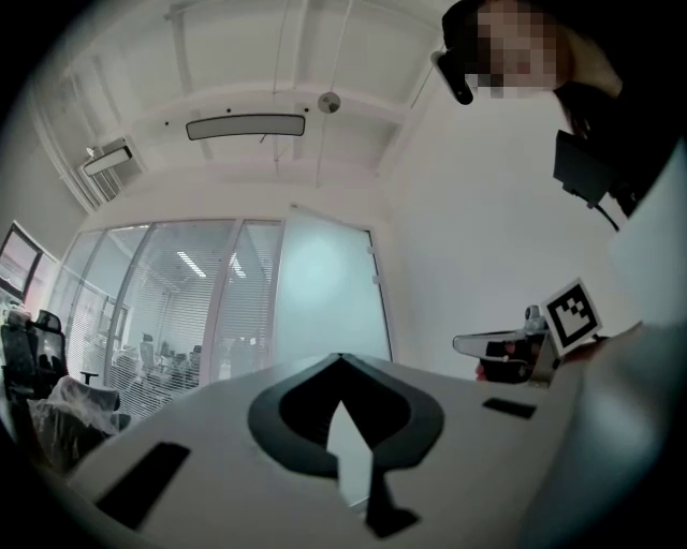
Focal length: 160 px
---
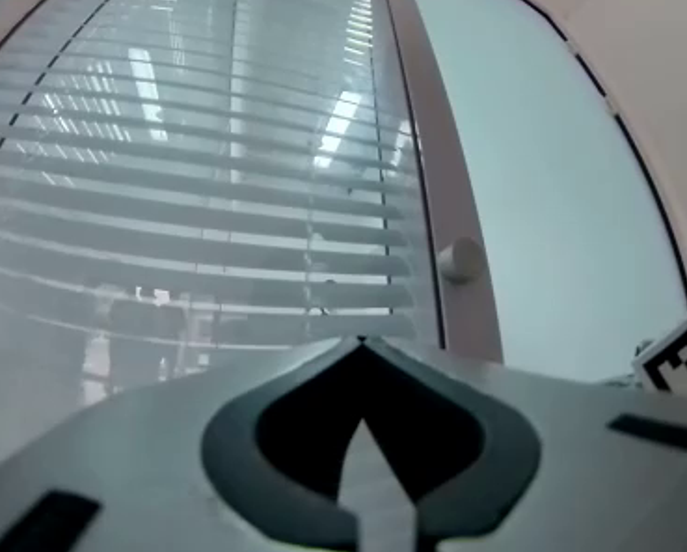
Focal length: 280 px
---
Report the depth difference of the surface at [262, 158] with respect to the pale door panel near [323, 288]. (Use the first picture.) Roughly 0.67 meters
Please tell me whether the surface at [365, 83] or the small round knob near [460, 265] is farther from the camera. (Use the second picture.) The surface at [365, 83]
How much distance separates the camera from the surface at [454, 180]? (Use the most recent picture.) Roughly 0.21 meters
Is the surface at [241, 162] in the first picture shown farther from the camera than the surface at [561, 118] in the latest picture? Yep
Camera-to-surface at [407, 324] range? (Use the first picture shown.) Roughly 1.31 meters
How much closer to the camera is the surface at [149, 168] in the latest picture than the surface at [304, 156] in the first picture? 2.04 meters
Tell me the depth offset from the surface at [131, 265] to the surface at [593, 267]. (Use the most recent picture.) Roughly 0.18 meters
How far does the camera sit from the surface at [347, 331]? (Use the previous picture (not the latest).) Roughly 1.21 meters
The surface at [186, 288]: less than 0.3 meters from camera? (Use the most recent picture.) Yep
